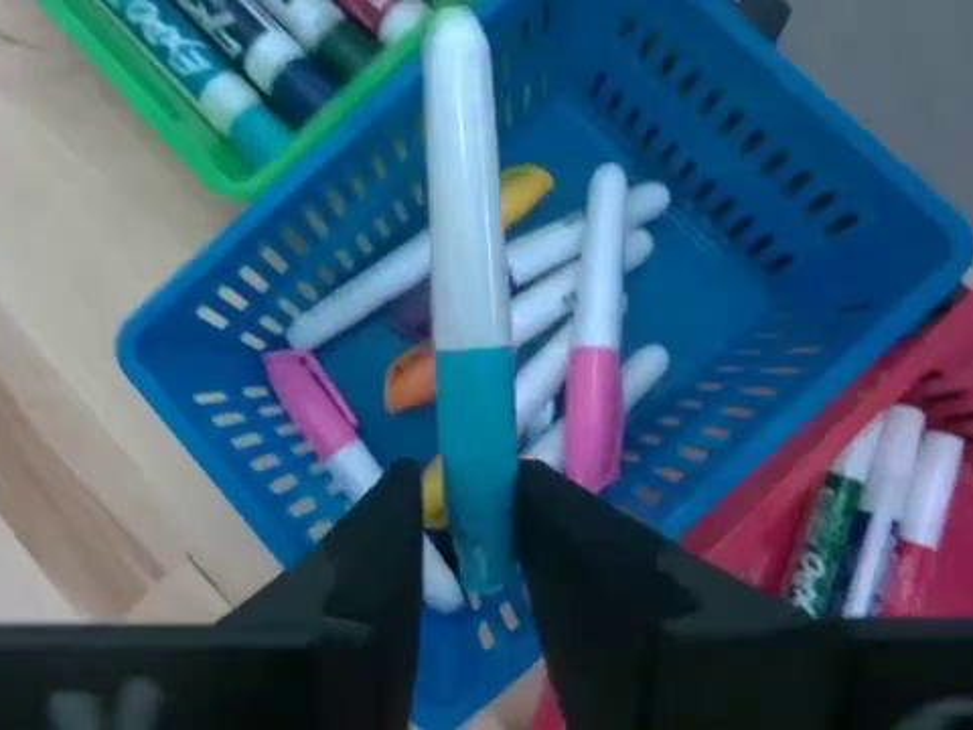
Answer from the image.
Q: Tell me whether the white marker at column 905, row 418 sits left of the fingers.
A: no
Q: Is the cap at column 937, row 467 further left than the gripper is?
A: no
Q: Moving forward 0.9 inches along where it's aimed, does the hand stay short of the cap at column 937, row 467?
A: yes
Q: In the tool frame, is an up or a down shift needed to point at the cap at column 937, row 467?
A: down
